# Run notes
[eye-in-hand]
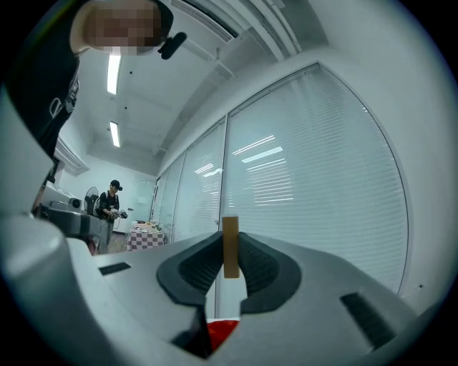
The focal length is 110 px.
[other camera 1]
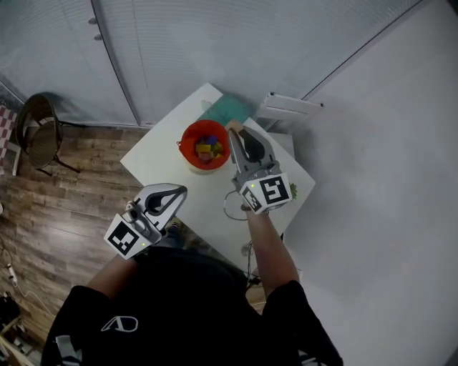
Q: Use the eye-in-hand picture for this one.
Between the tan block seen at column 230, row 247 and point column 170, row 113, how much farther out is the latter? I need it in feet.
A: About 7.1 feet.
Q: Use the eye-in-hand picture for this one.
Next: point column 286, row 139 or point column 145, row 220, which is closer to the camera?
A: Going with point column 286, row 139.
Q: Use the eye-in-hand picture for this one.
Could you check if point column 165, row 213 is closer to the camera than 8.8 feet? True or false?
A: True
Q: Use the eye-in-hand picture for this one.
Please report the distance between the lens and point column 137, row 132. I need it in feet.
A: That's 8.9 feet.
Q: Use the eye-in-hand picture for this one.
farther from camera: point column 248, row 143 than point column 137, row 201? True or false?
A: False
